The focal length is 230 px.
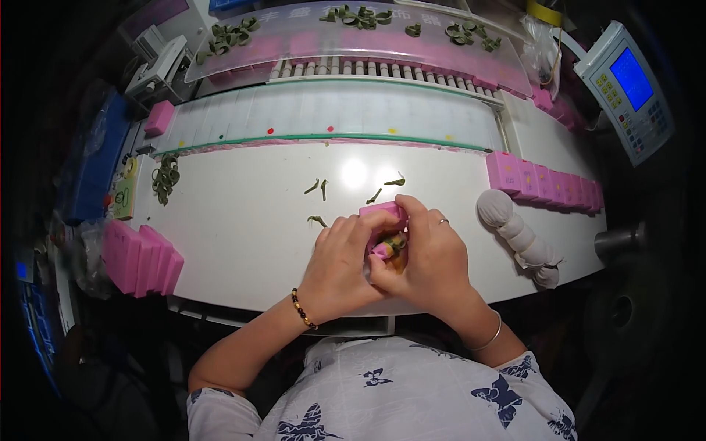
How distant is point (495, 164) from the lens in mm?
314

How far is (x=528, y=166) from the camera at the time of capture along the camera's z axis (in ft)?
1.026

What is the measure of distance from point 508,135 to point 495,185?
6.43 inches

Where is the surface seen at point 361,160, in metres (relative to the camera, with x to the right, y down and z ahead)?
(0.021, -0.218, 0.794)

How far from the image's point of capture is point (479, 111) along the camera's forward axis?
1.131 ft

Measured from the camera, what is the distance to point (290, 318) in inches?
8.73

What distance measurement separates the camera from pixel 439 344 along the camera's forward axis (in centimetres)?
37.6

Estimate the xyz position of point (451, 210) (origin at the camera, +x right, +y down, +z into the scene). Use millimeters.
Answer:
(459, -48, 1015)

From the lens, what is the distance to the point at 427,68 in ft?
1.158

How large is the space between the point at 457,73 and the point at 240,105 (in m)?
0.421

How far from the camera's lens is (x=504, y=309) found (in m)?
0.882

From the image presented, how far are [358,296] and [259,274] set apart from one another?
6.23 inches

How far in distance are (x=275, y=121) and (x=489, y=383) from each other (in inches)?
18.03

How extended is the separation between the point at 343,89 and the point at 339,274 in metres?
0.301

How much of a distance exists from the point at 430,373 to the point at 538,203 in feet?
1.192

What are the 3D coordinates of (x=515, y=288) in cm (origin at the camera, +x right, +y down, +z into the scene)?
(76.2, 32.3, 84.4)

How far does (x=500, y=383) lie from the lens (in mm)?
155

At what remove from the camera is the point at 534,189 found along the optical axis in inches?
12.03
